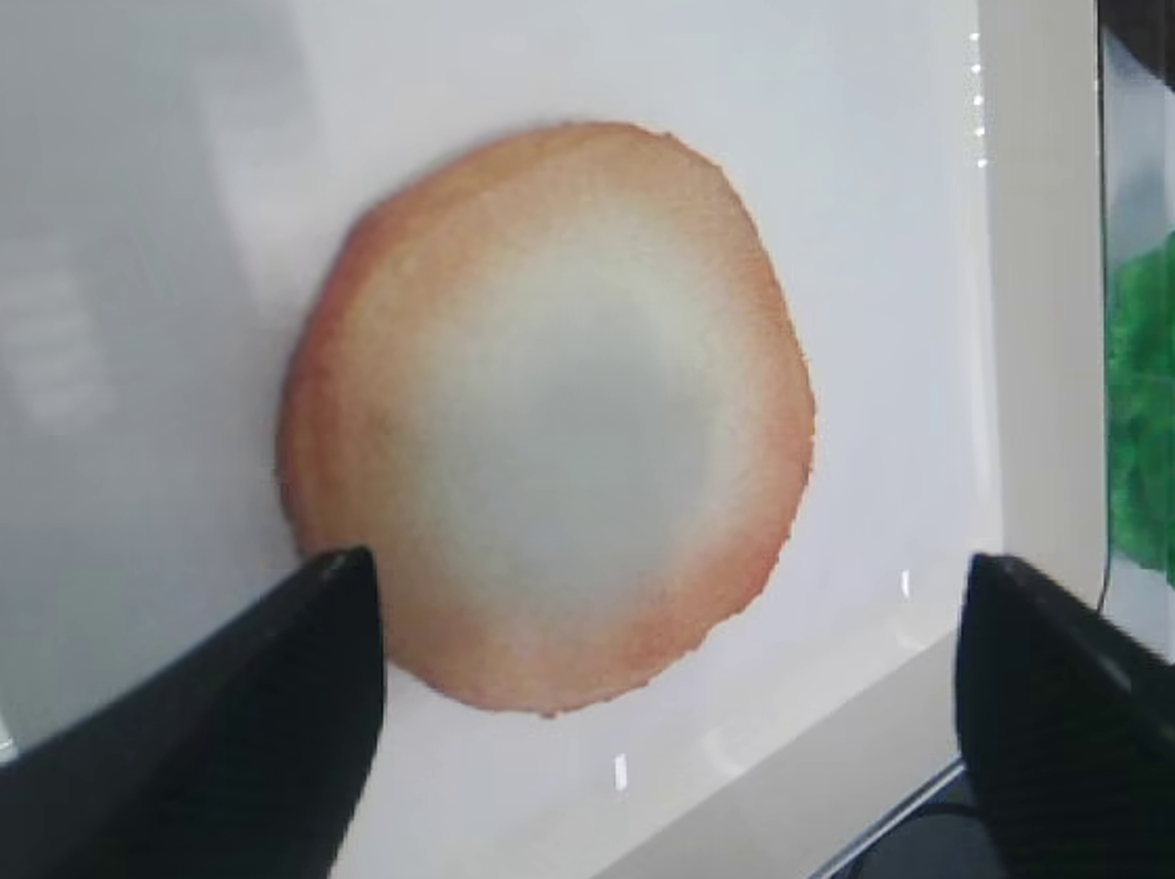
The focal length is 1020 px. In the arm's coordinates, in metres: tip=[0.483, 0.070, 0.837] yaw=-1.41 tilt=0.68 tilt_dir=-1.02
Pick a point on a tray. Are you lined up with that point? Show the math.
Tray: pixel (1042, 319)
Where the gripper would land if lowered vertically: (506, 513)
Gap right in the picture ≈ 0.148 m
Gap up in the picture ≈ 0.020 m
Picture right, in the arm's axes = (cos(yaw), sin(yaw)) = (cos(-1.41), sin(-1.41)) = (0.160, -0.987)
Picture up, in the arm's axes = (-sin(yaw), cos(yaw)) = (0.987, 0.160)
Move = gap right * picture right + gap up * picture up = 0.148 * (0.160, -0.987) + 0.020 * (0.987, 0.160) = (0.043, -0.143) m
New position = tip + move = (0.483, 0.070) + (0.043, -0.143) = (0.526, -0.073) m
Distance to move = sqrt(0.043^2 + (-0.143)^2) = 0.149 m
Lined up (within 0.02 m)? 0.149 >= 0.02, so no
